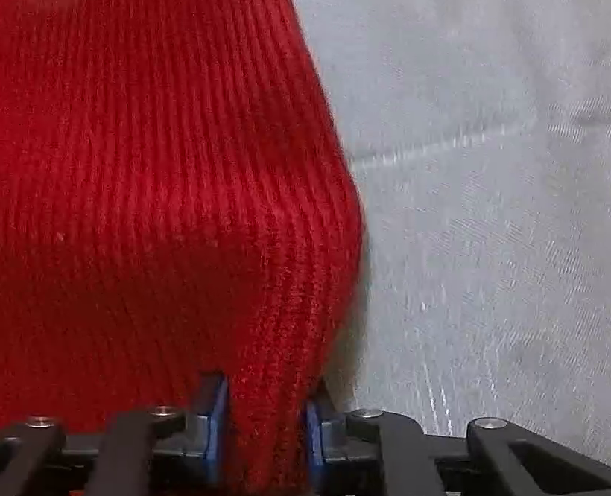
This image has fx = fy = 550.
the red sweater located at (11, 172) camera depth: 18.7 cm.
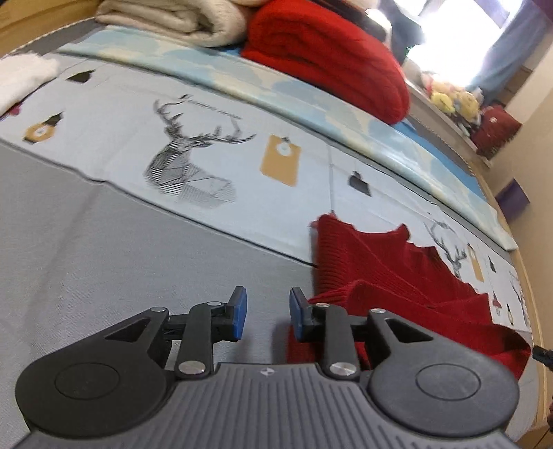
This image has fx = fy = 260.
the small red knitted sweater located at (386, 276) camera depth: 34.2 cm.
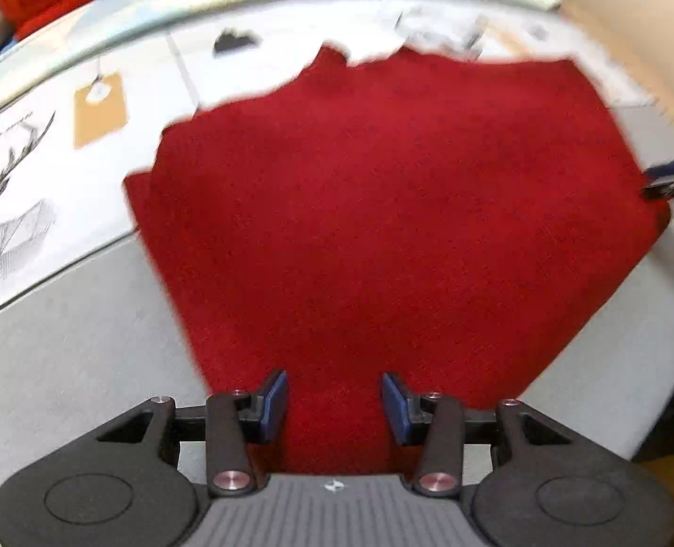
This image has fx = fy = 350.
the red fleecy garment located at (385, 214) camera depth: 20.8 cm.
